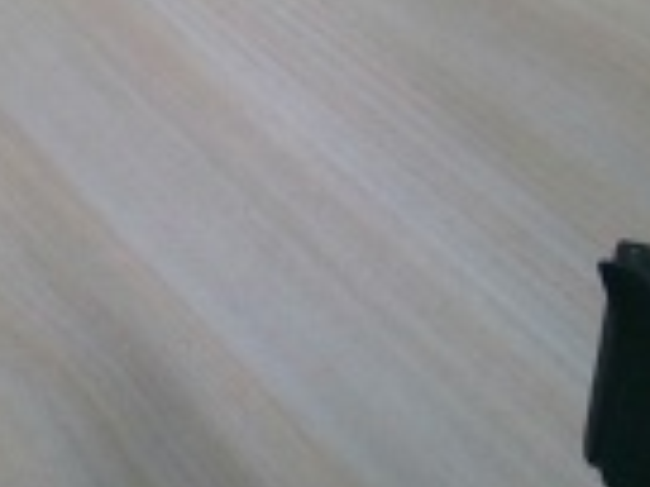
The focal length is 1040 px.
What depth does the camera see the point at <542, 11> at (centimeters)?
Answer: 17.9 centimeters
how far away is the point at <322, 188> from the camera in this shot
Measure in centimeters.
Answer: 16.3 centimeters
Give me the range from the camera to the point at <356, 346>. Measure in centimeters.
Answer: 15.0 centimeters
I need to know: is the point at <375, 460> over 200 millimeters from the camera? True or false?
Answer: false
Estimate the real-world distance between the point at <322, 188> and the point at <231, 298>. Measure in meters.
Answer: 0.023 meters
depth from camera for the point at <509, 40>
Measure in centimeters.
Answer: 17.6 centimeters
